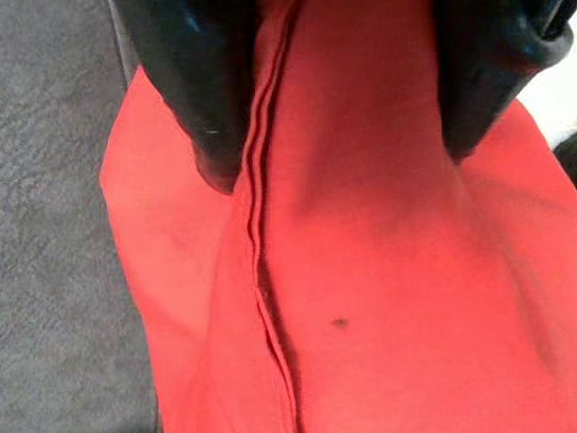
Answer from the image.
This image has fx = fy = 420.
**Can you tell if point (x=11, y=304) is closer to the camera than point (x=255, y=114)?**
No.

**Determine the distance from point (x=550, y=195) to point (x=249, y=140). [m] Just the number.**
0.099

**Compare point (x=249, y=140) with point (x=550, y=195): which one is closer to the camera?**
point (x=249, y=140)

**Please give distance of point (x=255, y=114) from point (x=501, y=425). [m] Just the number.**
0.065

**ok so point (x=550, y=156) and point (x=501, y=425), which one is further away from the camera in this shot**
point (x=550, y=156)

